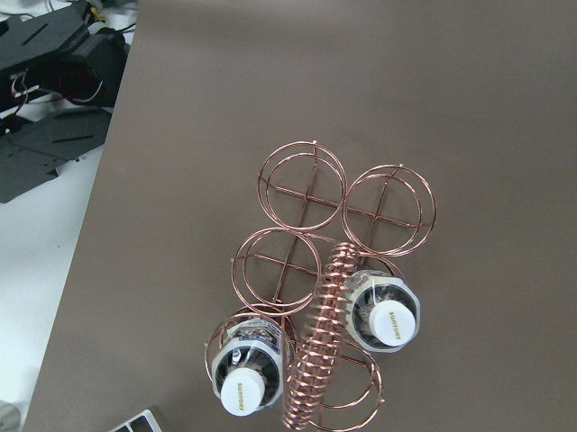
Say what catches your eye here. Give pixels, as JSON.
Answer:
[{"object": "copper wire basket", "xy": [302, 193]}]

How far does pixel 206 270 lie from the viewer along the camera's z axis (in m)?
0.52

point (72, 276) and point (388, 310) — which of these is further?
point (72, 276)

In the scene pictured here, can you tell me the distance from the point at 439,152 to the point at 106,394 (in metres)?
0.51

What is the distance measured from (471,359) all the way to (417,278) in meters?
0.11

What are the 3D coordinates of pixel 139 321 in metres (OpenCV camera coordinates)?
(-0.186, 0.129, 0.523)

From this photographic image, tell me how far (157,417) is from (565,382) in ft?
1.58

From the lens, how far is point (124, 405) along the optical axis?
0.52 m

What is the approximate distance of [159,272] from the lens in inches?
20.64

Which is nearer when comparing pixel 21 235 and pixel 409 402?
pixel 409 402

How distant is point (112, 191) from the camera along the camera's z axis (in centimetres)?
53.4

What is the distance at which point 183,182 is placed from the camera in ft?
1.73

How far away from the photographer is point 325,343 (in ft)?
1.11

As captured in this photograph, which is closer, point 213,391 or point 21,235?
point 213,391

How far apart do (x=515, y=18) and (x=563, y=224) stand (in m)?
0.25

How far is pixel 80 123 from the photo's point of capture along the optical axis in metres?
0.53

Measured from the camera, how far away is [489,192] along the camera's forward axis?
49.6 centimetres

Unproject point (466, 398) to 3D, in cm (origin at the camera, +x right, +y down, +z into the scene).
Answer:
(20.6, 20.9, 48.5)
